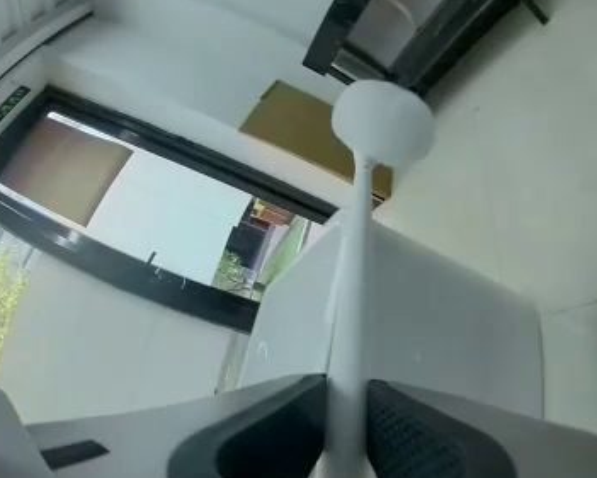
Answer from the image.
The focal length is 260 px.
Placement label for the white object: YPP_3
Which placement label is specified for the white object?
The label specified for the white object is YPP_3.

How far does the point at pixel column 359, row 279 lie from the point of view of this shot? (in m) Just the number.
0.13

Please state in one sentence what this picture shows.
The picture shows a gripper holding a white utensil-like object with a rounded end, above a plain white surface in a bright room.

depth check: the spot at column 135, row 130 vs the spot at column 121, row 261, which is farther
spot at column 135, row 130

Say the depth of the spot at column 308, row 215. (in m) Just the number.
1.85

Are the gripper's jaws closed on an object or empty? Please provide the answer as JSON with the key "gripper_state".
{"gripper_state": "closed on an object"}

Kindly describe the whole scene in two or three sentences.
Two dark-padded gripper jaws hold a long white object with a rounded end in the foreground, with a smooth white surface behind it. The view is tilted, and a dark-framed window or glass door on the left gives a glimpse of greenery. A flat brown panel and a dark piece of furniture appear near the top, beside a pale floor.

